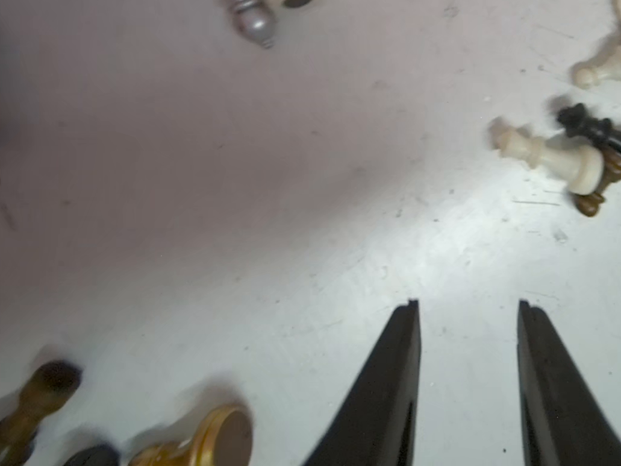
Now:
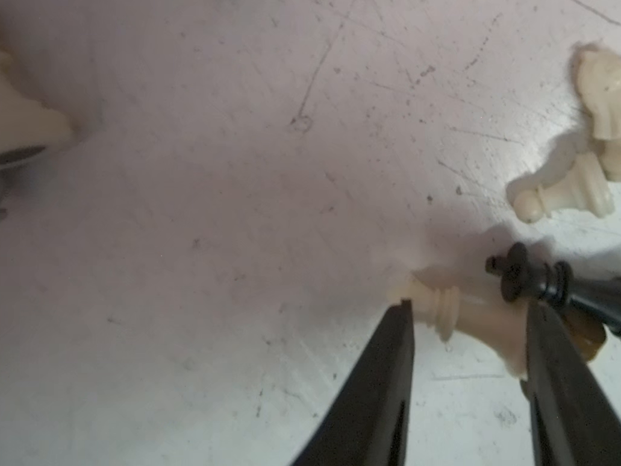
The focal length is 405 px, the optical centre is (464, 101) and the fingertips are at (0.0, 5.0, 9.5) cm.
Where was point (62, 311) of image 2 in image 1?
[286, 121]
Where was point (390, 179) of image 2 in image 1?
[499, 55]
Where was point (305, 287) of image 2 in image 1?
[440, 123]
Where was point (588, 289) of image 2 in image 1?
out of view
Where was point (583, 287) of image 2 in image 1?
[618, 134]
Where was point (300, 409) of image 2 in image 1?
[426, 214]
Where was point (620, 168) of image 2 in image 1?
out of view
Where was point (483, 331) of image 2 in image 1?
[551, 167]
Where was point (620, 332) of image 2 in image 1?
out of view
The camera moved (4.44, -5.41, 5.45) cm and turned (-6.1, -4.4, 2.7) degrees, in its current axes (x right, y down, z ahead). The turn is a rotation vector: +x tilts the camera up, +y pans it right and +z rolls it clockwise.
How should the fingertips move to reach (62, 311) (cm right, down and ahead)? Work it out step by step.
Match in image 1: (286, 121)
Lens distortion: small
With the camera's turn undone = (286, 121) rotated by (6.1, 4.4, -2.7) degrees = (322, 85)
Parallax in x = 322 − 62 = 260 px
Pixels from centre = 322 − 464 = -142 px
Depth = (focal length × move right − pixels from centre × move ahead) / parallax = (405 × 4.44 − (-142) × 5.45) / 260 = (1798.2 − (-773.9)) / 260 = 2572.1 / 260 = 9.9 cm
Right of the camera ≈ -9.9 cm
Down from the camera ≈ 4.8 cm
From the fingertips = (right, down, depth) − fingertips = (-9.9, 4.8, 9.9) − (0.0, 5.0, 9.5) = (-9.9, -0.2, 0.4) cm
Is that point where the fingertips would close? no
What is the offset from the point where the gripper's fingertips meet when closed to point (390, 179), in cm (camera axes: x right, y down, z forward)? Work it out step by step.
Match in image 1: (499, 55)
Lens distortion: small
With the camera's turn undone = (499, 55) rotated by (6.1, 4.4, -2.7) degrees = (528, 8)
Parallax in y = 8 − 179 = -171 px
Pixels from centre = 8 − 101 = -93 px
Depth = (focal length × move down − pixels from centre × move ahead) / parallax = (405 × (-5.41) − (-93) × 5.45) / (-171) = (-2191.05 − (-506.85)) / (-171) = -1684.2 / (-171) = 9.8 cm
Right of the camera = (x − centre x) × depth / focal length = (390 − 464) × 9.8 / 405 = -1.8 cm
Down from the camera = (y − centre y) × depth / focal length = (179 − 101) × 9.8 / 405 = 1.9 cm
From the fingertips = (right, down, depth) − fingertips = (-1.8, 1.9, 9.8) − (0.0, 5.0, 9.5) = (-1.8, -3.1, 0.3) cm
Is that point where the fingertips would close? no
